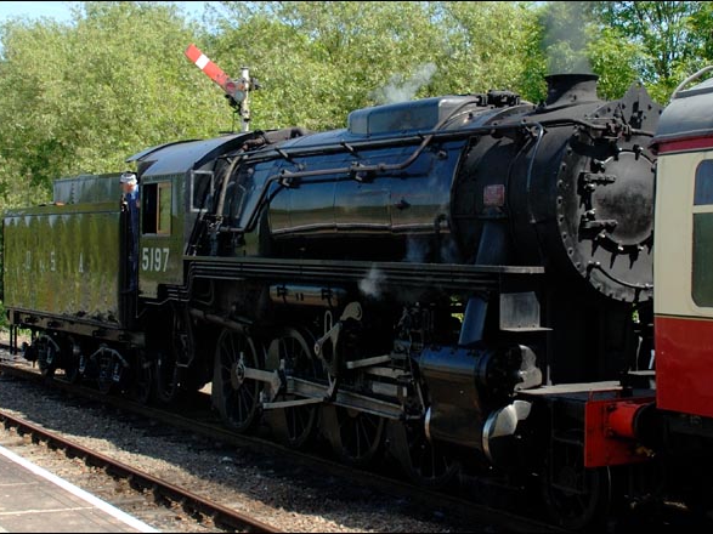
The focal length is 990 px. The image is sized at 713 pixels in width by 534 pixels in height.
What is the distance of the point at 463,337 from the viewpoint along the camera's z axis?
7813 mm

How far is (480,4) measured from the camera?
17.5 m

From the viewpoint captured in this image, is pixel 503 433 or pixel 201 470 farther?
pixel 201 470

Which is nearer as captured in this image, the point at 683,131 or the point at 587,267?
the point at 683,131

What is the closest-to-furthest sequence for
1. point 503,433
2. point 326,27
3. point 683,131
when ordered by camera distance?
point 683,131 → point 503,433 → point 326,27

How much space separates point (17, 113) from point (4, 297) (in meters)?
13.0

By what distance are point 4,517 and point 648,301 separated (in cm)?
530

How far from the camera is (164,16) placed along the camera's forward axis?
44.5 m

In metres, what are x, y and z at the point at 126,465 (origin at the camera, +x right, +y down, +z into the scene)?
(-2.31, 2.00, 9.98)

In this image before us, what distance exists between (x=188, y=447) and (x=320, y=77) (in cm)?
1242

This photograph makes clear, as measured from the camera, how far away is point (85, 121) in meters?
27.4

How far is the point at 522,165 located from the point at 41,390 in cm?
1055

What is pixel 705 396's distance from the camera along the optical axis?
6.03 m

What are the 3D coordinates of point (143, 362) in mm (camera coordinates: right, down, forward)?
(-2959, 1327, 13815)

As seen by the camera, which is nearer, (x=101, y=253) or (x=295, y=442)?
(x=295, y=442)

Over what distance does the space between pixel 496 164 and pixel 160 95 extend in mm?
19066

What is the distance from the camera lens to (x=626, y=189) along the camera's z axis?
7865 mm

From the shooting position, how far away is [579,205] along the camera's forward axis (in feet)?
25.0

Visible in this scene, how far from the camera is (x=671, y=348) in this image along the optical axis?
6.28 m

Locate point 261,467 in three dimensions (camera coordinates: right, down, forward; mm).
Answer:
(-979, 2077, 10243)

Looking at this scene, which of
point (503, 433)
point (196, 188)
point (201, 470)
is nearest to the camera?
point (503, 433)

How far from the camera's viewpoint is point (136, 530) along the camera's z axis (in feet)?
22.3

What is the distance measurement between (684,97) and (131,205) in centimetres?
885
